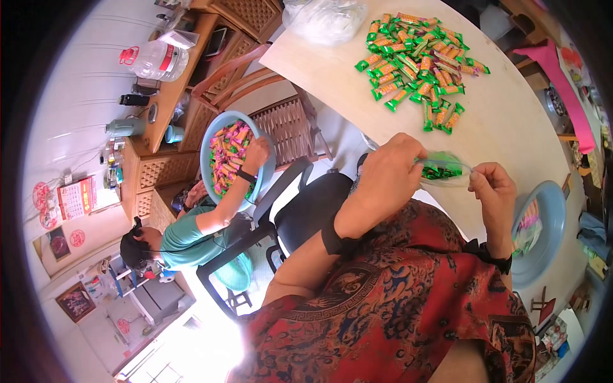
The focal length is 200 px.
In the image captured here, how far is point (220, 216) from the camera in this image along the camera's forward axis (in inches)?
25.37

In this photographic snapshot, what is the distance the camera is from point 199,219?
0.634 metres

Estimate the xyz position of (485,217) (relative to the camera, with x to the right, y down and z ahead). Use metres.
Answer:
(0.241, 0.022, 0.211)

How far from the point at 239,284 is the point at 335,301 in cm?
179.5

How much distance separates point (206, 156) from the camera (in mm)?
832

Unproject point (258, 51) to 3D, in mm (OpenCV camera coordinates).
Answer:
(-216, -522, 497)

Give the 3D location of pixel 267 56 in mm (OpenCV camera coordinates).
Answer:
(-164, -449, 458)

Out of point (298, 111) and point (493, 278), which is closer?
point (493, 278)

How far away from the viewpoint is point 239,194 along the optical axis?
0.669 m

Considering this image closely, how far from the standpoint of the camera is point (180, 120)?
1.120m

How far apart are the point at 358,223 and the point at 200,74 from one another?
1.461 meters

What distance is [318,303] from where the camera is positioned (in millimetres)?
163

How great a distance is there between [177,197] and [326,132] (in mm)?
1078

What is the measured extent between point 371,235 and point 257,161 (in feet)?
1.694

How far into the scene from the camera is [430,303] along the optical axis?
169 mm

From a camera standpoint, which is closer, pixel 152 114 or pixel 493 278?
pixel 493 278

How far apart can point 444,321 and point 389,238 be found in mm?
174

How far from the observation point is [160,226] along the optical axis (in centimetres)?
111.3

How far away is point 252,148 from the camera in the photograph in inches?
26.00

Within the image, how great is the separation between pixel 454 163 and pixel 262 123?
0.863 m
